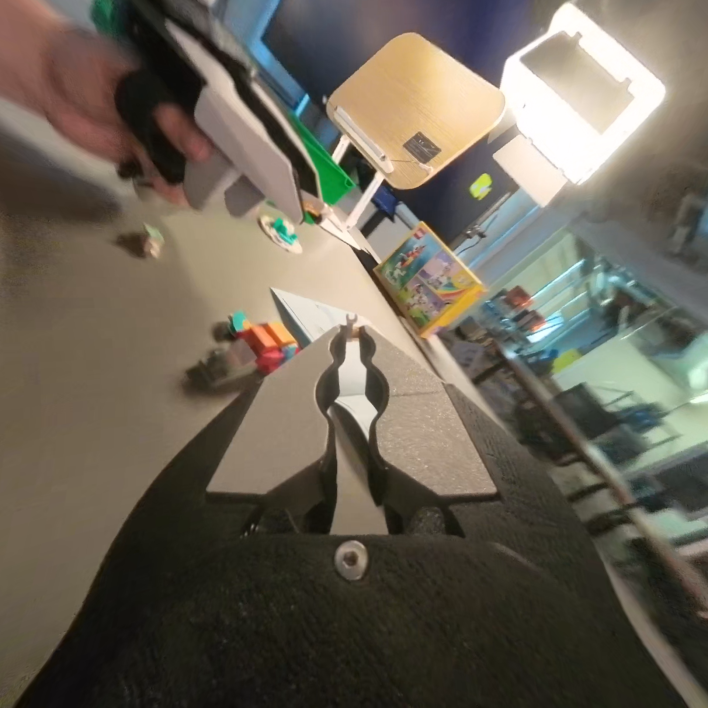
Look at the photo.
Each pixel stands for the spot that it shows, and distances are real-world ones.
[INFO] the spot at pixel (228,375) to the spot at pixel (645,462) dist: 669.5 cm
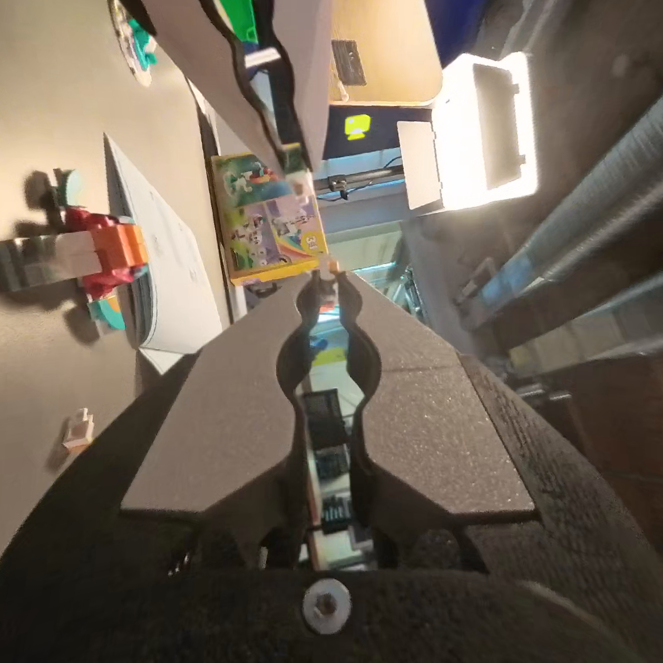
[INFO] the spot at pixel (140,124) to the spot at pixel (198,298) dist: 13.7 cm
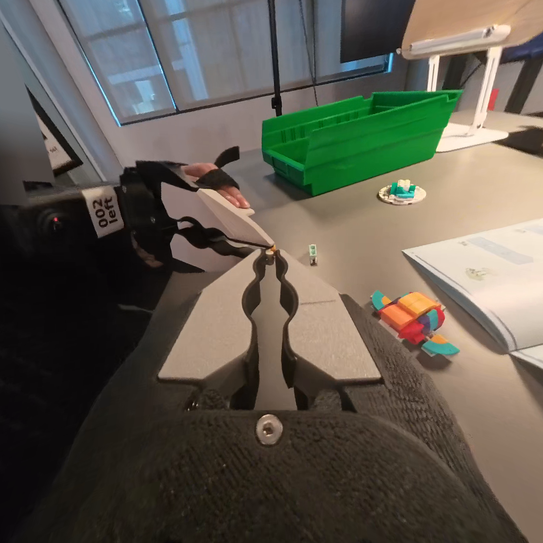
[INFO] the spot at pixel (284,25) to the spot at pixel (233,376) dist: 312.1 cm
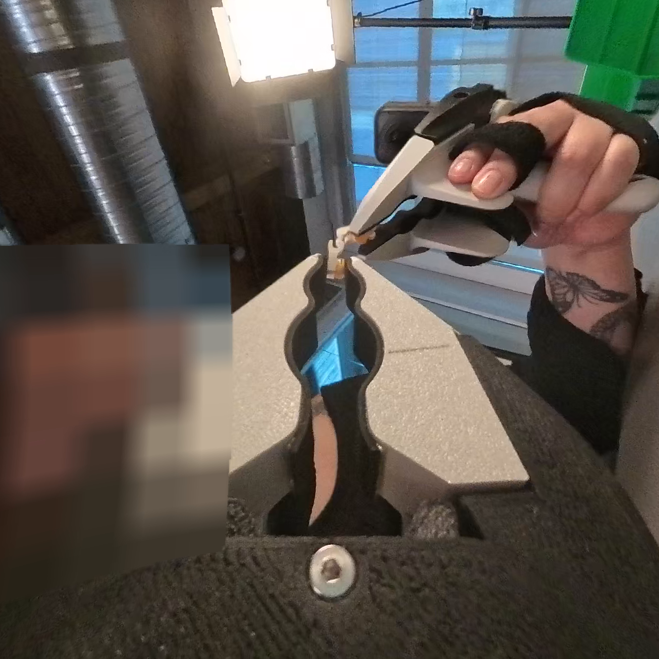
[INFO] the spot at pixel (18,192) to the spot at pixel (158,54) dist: 112.2 cm
